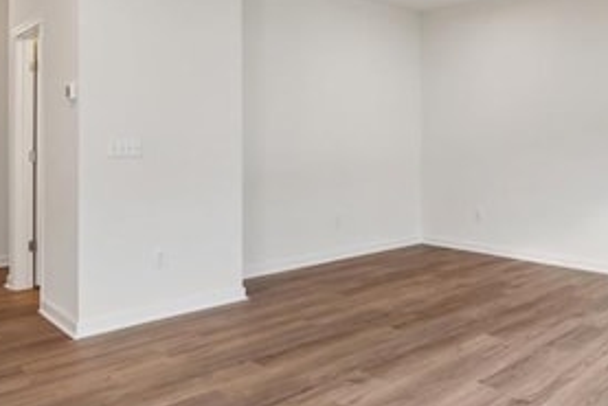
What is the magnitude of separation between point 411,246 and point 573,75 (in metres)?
2.62

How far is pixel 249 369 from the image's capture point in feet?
9.93

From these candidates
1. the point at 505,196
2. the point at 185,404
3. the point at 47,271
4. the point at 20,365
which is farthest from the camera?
the point at 505,196

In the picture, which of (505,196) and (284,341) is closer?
(284,341)

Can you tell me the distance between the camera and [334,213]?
18.5 feet

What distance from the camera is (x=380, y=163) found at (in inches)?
235

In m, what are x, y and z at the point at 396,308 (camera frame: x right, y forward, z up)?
(0.70, 3.92, -0.74)

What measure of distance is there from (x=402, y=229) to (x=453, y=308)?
2.44m

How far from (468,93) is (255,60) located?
2.38 m

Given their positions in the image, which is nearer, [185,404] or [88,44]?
[185,404]

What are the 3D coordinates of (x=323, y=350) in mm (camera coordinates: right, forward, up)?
(154, 3235, -829)

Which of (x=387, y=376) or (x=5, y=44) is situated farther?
(x=5, y=44)

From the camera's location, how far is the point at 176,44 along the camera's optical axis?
3801 mm

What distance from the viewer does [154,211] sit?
3834 mm

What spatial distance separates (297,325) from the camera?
3.67 m

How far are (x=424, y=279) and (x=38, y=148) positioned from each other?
127 inches

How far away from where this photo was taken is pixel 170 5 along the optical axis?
3.74 metres

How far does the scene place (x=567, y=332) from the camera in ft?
10.7

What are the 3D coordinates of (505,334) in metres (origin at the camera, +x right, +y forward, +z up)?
(1.28, 3.28, -0.81)

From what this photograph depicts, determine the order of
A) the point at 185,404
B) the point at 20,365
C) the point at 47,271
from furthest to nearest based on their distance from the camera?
the point at 47,271, the point at 20,365, the point at 185,404

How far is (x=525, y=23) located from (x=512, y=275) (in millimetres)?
2534

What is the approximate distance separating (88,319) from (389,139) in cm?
359

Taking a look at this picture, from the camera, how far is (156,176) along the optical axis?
3824mm
